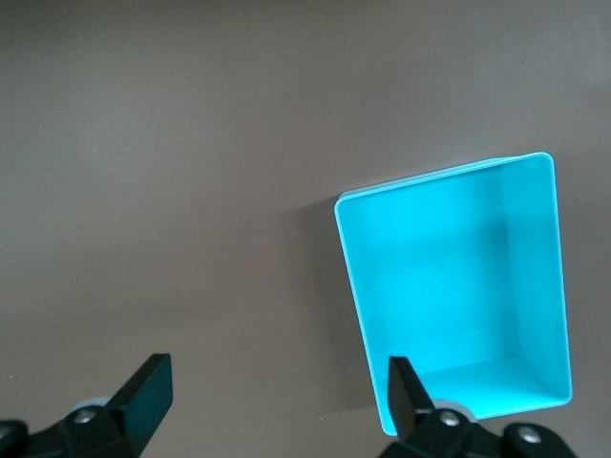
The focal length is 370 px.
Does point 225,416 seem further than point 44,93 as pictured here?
Yes

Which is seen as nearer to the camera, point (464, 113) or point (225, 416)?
point (464, 113)

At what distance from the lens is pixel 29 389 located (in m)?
0.587

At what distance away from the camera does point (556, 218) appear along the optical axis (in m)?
0.410

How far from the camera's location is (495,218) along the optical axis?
1.660 feet

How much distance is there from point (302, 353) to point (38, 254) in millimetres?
414

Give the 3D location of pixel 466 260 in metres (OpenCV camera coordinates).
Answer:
(0.224, 0.042, 0.521)

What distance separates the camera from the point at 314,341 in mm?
556

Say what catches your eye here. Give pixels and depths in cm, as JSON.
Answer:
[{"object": "bin", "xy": [449, 296], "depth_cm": 53.4}]

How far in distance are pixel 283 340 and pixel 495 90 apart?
452 millimetres

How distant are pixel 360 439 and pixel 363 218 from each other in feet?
1.202

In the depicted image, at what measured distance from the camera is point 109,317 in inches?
21.82

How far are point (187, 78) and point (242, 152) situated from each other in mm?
116

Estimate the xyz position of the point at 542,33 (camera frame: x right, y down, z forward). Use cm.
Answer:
(29.0, -24.3, 45.3)

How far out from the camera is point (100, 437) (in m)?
0.097

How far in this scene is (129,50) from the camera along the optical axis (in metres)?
0.467

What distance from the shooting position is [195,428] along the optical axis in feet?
1.963
